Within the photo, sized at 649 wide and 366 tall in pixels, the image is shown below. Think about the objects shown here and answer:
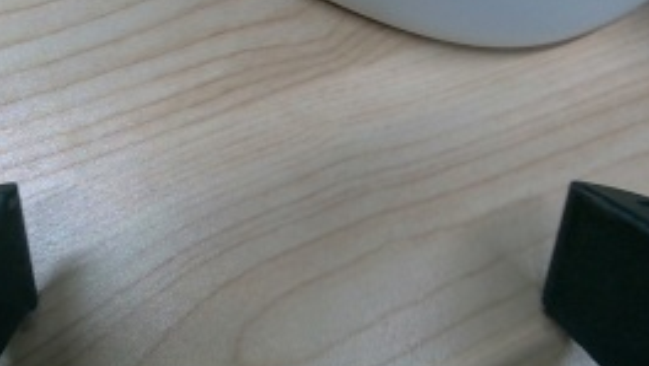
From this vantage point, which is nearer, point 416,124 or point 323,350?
point 323,350

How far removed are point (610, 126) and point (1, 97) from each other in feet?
0.425

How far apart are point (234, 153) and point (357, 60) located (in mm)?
36

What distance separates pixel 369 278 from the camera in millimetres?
99

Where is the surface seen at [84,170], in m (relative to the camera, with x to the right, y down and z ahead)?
(-0.048, -0.003, 0.102)

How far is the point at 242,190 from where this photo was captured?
104 mm

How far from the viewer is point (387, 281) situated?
0.100 metres

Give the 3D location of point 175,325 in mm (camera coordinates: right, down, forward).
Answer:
(-26, 25, 91)

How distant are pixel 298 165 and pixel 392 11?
4.1 centimetres

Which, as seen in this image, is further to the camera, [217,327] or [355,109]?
[355,109]

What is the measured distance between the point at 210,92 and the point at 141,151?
2.0 centimetres

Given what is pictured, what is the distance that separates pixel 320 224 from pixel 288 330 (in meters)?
0.021

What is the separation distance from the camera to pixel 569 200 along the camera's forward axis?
0.086 metres

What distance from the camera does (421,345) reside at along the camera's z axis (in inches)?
3.74

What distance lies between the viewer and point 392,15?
0.400ft

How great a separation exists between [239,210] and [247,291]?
0.053 feet

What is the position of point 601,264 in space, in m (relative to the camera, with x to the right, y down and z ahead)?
(0.039, 0.012, 0.081)

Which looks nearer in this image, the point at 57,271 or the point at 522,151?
the point at 57,271

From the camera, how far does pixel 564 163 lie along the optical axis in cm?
11.7

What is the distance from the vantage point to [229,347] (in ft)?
0.296

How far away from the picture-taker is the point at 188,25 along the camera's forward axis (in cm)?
12.1
